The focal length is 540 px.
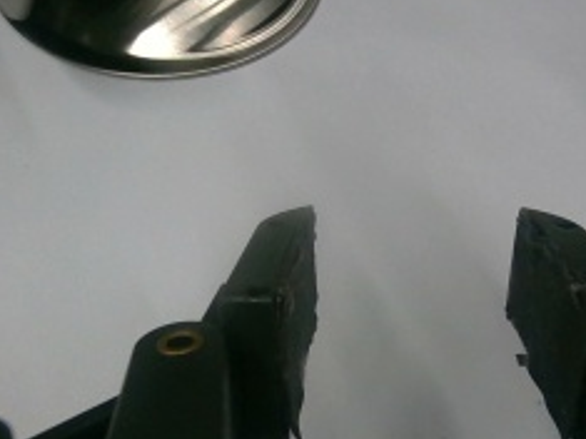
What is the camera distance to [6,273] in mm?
190

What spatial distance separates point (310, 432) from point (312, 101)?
0.132m

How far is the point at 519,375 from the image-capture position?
175 millimetres

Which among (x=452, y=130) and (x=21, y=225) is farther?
(x=452, y=130)

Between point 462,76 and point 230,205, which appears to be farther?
point 462,76

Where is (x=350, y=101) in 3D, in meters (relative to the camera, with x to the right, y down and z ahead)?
(0.025, -0.050, 0.231)

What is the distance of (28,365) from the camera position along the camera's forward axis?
0.175 metres

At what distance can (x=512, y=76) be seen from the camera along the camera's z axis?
0.242 meters

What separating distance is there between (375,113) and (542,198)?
0.077 meters

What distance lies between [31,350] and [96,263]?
33mm

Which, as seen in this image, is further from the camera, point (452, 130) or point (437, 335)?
point (452, 130)

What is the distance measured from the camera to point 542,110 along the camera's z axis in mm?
232

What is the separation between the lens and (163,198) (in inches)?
8.07

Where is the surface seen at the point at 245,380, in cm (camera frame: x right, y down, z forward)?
(-0.6, 2.3, 7.7)

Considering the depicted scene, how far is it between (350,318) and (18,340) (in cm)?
10.4

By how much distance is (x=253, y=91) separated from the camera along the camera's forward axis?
0.758 ft

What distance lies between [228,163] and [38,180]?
6.7 cm

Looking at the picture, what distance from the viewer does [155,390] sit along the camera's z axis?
6.4 cm

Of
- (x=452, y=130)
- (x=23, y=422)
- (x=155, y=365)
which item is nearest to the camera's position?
(x=155, y=365)

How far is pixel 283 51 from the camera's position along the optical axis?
24.3 cm

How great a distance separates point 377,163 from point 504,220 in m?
0.055

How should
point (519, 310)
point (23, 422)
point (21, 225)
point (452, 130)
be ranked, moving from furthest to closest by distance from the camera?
point (452, 130) → point (21, 225) → point (23, 422) → point (519, 310)

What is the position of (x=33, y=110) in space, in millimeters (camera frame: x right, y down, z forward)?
(-99, -42, 223)
